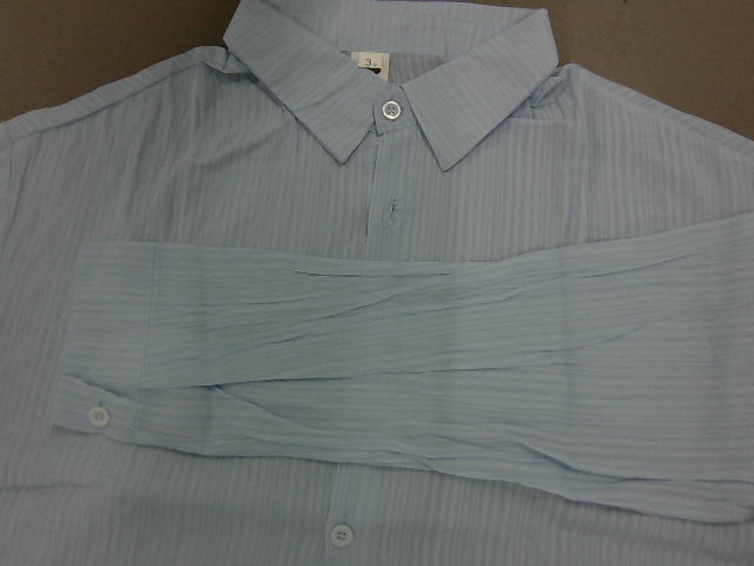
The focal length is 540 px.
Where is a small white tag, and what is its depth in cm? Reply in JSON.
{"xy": [375, 61], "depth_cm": 35.9}
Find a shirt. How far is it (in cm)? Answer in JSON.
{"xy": [260, 144], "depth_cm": 35.2}
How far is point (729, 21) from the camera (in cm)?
35.9
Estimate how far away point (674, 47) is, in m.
0.36
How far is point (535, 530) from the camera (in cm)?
29.6
